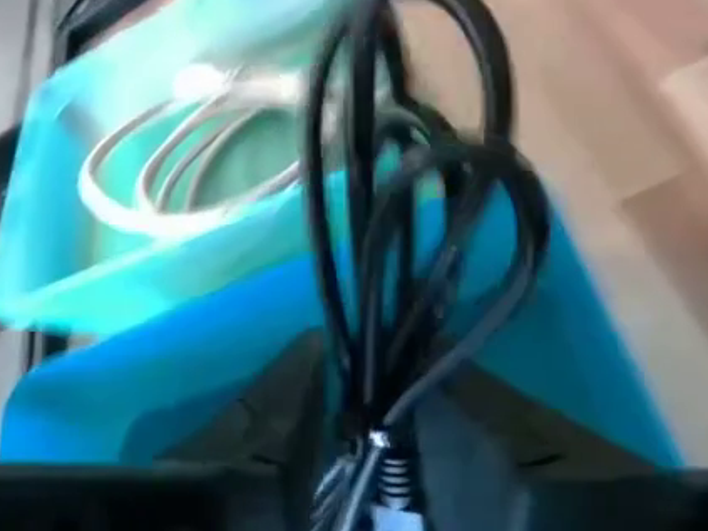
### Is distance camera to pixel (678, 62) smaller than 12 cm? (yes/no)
no

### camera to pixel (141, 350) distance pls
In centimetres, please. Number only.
24.2

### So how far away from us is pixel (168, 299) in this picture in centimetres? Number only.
29.2

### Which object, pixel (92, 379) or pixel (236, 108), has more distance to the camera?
pixel (236, 108)

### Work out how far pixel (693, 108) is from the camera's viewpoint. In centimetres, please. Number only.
24.9

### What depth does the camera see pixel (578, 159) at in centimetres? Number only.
26.1

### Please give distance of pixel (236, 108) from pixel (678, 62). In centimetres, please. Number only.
24.8

